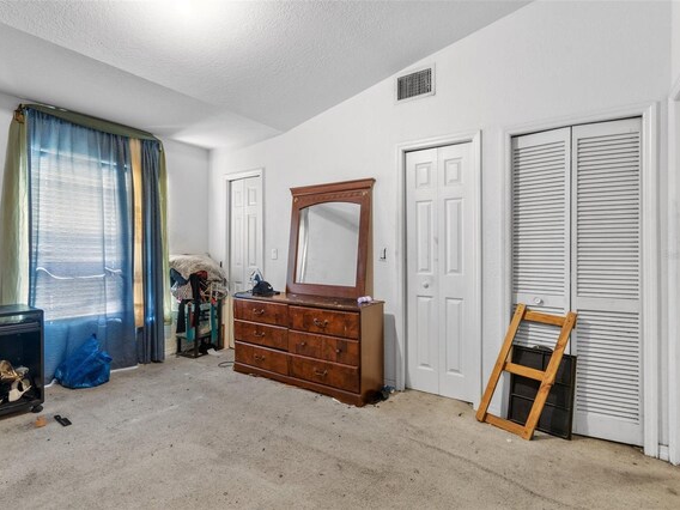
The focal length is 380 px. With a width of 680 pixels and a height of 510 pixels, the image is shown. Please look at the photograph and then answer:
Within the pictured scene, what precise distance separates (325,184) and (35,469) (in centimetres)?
290

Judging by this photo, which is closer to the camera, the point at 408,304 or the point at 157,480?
the point at 157,480

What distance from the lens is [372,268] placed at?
11.2 ft

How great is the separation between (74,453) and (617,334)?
3.37 m

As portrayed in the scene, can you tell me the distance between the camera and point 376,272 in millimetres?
3401

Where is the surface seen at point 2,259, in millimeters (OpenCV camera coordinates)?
(-2762, 35, 3010)

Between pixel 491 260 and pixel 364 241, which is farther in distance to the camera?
pixel 364 241

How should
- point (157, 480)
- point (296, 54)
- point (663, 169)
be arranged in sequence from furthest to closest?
point (296, 54)
point (663, 169)
point (157, 480)

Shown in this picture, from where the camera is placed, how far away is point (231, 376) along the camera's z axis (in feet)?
11.7

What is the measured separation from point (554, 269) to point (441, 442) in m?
1.36

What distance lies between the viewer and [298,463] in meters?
2.12

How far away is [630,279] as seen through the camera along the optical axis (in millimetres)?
2432

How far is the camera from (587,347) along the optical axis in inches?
100.0

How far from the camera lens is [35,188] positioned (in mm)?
3201

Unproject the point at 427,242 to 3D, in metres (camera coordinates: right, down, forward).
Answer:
(0.72, -0.10, 3.18)

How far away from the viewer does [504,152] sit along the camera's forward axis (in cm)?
276

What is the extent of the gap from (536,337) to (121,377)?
3581 mm

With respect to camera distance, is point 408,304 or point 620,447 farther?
point 408,304

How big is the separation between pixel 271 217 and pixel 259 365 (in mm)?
1569

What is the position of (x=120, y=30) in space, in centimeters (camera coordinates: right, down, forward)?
(-132, -135, 224)

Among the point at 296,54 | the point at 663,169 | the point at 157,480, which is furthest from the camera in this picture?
the point at 296,54

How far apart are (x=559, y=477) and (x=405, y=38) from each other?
2.93 m

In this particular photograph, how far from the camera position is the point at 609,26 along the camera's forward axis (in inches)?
95.7
